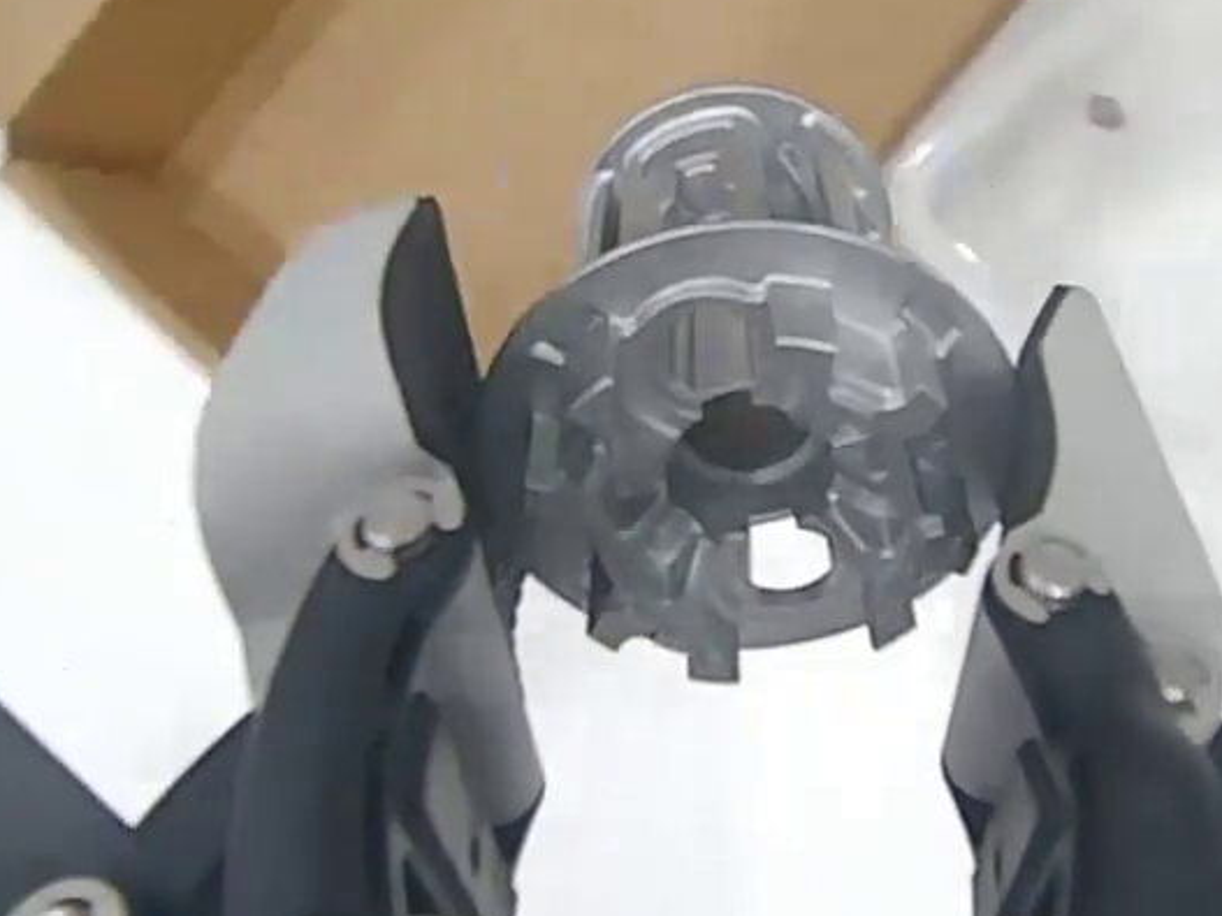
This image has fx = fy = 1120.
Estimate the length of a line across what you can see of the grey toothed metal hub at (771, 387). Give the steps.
Physical span ≈ 6.3 cm
Edges: (642, 637), (881, 176)
Span in the image = √((881 - 642)² + (637 - 176)²) = 519 px
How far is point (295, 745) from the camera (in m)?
0.078
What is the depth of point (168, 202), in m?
0.398
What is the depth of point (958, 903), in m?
0.375
